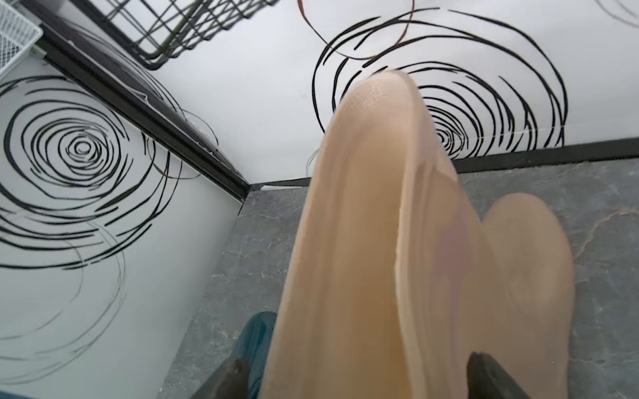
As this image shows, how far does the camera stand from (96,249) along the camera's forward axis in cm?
54.5

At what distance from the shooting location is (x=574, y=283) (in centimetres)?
26.8

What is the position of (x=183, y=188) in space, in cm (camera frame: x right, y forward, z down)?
(-24.6, 64.4, -2.1)

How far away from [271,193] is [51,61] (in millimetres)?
355

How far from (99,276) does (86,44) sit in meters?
0.32

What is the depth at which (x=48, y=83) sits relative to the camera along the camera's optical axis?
509 mm

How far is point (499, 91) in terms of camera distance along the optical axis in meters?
0.33

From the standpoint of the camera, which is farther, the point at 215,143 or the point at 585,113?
the point at 215,143

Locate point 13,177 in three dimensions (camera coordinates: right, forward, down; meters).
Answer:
(-0.396, 0.481, -0.029)

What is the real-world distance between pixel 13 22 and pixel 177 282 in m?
0.41

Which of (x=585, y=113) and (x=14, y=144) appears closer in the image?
(x=585, y=113)

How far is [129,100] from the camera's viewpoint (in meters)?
0.56

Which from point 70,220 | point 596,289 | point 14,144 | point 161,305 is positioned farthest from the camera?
point 161,305

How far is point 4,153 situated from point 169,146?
20.4cm

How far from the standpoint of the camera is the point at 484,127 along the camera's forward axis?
1.238 ft

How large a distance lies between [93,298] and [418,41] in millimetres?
565

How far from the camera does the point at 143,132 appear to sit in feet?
1.95

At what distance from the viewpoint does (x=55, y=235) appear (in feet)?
1.68

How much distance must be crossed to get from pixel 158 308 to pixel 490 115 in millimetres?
590

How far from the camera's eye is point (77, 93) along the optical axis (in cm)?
53.1

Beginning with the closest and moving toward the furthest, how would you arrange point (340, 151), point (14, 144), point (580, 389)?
1. point (340, 151)
2. point (580, 389)
3. point (14, 144)

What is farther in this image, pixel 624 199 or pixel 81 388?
pixel 81 388

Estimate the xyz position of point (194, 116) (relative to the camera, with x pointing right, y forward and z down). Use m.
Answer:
(-0.216, 0.604, -0.138)
